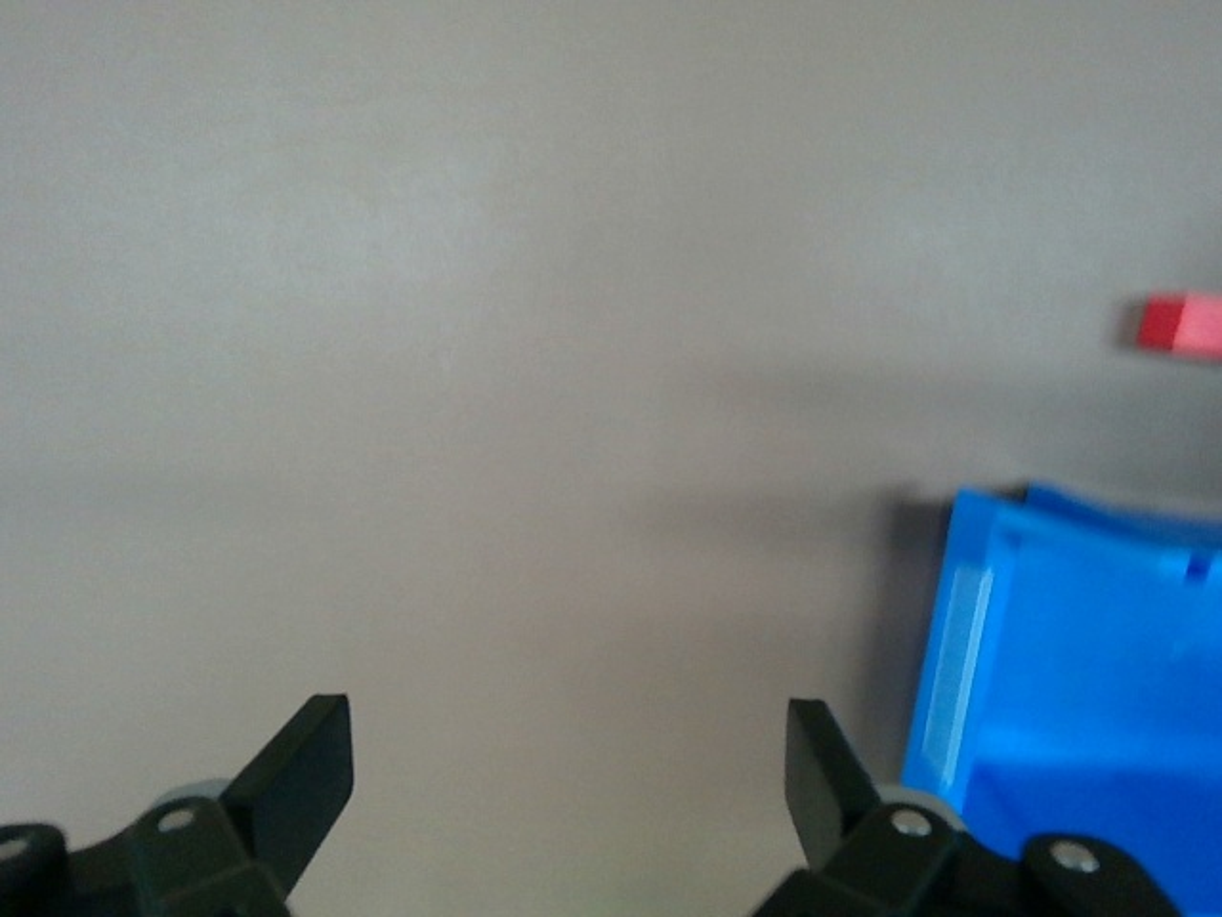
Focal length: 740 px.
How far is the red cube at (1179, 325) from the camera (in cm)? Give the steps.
True size ≈ 4.0 cm
Endpoints: (1179, 293), (1179, 356)
Size in pixels = 356 - 293 = 63 px
Depth = focal length × true size / size in pixels = 740 × 4.0 / 63 = 47.0 cm
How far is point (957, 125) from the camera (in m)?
0.469
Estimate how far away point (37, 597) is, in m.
0.531
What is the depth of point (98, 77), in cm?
45.6
